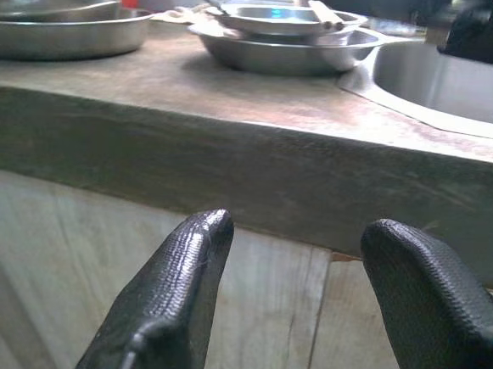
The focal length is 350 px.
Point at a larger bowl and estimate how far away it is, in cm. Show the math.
Pixel: (236, 53)
Edge pixels: (205, 46), (368, 54)
Size in pixels = sqrt((368 - 205)**2 + (54 - 46)**2) = 163 px
Real size ~ 14.4 cm
Distance = focal length * real size / size in pixels = 350 * 14.4 / 163 = 30.9 cm
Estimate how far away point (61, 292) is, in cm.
41.4
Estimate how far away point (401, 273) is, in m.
0.079
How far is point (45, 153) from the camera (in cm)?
26.1
